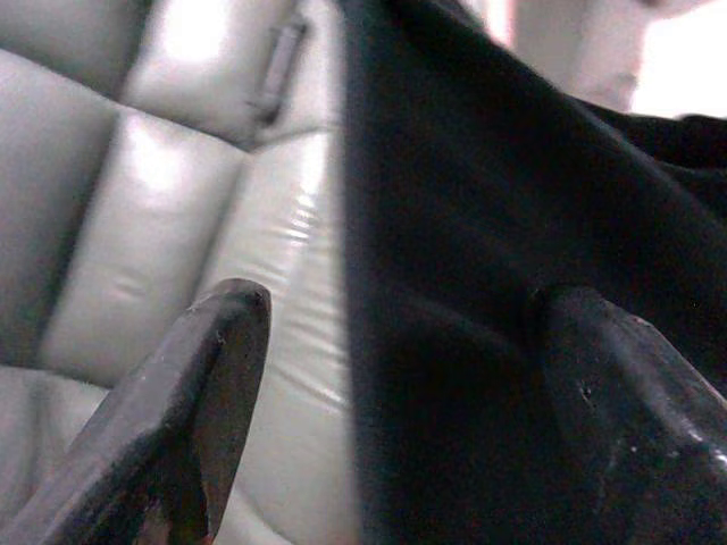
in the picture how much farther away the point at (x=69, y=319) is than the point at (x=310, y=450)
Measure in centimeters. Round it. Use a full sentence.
The front-to-back separation from the point at (x=310, y=450) back to the point at (x=69, y=319) is 33 centimetres.
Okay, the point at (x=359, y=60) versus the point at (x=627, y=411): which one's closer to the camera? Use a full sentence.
In this photo, of the point at (x=359, y=60) and the point at (x=627, y=411), the one closer to the camera is the point at (x=627, y=411).
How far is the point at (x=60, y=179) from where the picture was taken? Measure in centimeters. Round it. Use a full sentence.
The point at (x=60, y=179) is at a depth of 84 centimetres.
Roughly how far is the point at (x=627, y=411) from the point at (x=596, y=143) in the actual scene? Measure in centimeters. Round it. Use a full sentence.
The Euclidean distance from the point at (x=627, y=411) to the point at (x=596, y=143) measures 7 centimetres.
